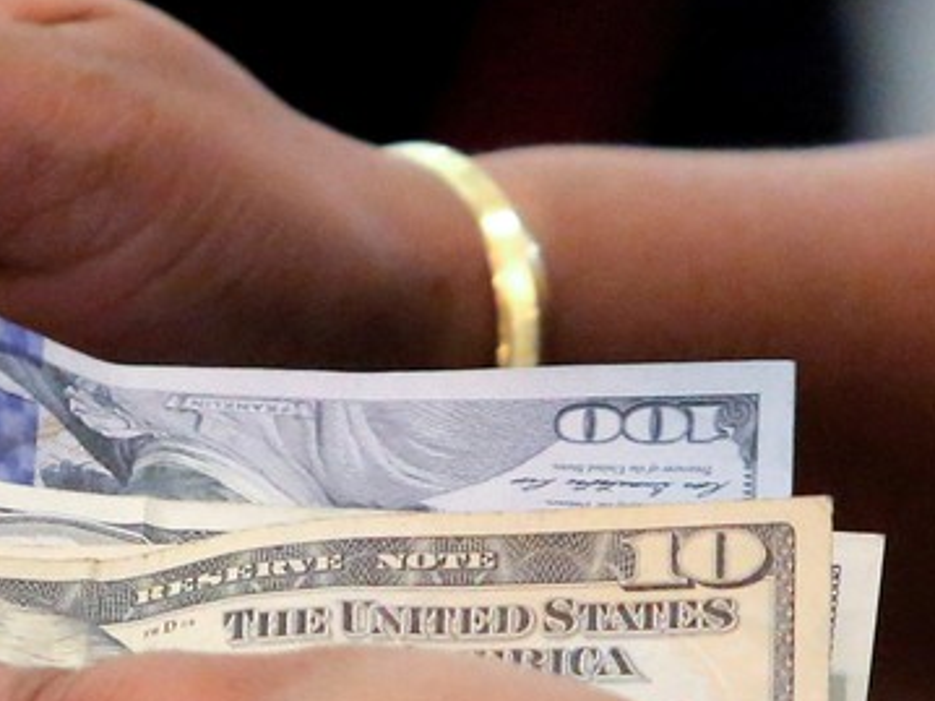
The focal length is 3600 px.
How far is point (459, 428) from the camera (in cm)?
38.3
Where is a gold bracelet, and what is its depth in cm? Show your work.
Position in the image: (498, 248)
Edges: (441, 144), (540, 360)
Apparent size = √((540 - 441)² + (360 - 144)²) = 238 px
Physical size ≈ 2.8 cm
Depth = focal length · physical size / apparent size = 3600 · 2.8 / 238 = 42.4 cm
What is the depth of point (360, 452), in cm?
38.4
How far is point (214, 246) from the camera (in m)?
0.401
